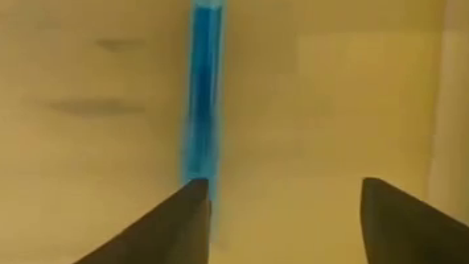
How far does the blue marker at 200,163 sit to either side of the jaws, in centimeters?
2.6 centimeters left to line up with the blue marker at 200,163.
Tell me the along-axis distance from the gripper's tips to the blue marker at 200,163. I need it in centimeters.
3.2 centimeters in the pointing direction.
